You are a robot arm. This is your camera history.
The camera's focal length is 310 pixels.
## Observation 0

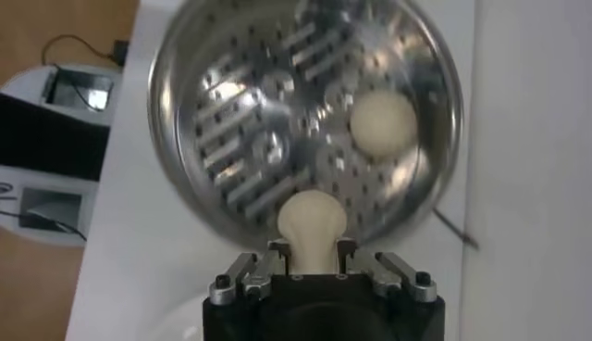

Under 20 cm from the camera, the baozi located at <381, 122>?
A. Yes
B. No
B
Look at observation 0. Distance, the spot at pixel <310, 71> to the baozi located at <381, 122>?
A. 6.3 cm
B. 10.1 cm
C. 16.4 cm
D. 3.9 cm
B
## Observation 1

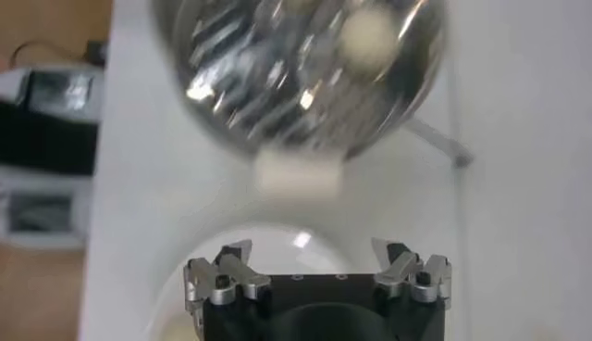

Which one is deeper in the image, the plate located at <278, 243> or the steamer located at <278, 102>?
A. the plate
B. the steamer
A
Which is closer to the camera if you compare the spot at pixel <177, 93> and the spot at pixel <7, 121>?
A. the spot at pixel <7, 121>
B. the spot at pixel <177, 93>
B
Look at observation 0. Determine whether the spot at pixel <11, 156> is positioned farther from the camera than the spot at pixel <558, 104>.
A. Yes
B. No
A
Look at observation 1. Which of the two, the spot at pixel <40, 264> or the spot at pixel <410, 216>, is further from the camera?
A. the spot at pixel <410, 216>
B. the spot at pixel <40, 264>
B
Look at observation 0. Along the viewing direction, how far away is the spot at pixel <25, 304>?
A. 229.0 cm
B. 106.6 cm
B
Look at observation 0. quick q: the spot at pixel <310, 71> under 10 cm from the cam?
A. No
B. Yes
A
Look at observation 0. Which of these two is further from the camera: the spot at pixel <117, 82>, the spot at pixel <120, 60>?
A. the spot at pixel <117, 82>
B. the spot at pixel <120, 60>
B
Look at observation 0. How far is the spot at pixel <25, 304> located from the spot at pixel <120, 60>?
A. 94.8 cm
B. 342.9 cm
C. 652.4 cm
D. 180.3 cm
A
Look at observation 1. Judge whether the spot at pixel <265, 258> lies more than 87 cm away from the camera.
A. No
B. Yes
A
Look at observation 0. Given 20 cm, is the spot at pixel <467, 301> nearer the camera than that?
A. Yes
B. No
B
